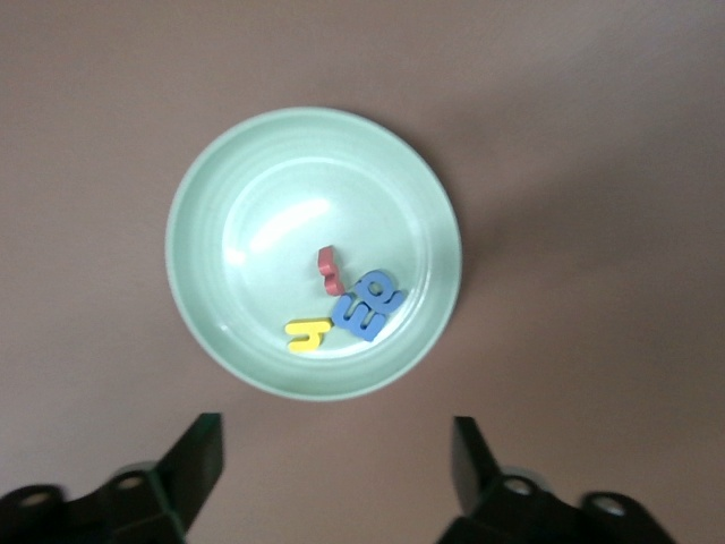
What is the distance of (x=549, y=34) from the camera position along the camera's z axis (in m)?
0.275

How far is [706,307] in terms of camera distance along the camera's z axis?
1.008 ft

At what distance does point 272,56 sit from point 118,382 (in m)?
0.281

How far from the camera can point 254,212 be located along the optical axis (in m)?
0.313

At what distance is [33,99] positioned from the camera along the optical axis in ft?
1.016

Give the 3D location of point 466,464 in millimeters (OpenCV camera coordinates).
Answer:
(30, 55, 129)

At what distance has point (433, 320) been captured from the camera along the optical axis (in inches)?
11.91

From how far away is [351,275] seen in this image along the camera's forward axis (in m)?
0.318

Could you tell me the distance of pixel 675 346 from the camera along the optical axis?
1.035 feet

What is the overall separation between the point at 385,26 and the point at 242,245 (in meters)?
0.176

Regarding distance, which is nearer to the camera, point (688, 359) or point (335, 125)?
point (335, 125)

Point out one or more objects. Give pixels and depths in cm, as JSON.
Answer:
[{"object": "round pale mint-green plate", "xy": [193, 183], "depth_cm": 29.0}]

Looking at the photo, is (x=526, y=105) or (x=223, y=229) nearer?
(x=526, y=105)

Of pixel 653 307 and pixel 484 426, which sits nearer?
pixel 653 307

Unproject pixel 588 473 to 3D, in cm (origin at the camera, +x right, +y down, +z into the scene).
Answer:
(17.6, 15.6, 34.5)

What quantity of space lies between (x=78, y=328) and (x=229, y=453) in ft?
0.522

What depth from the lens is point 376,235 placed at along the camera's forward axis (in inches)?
12.18

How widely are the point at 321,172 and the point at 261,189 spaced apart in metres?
0.044
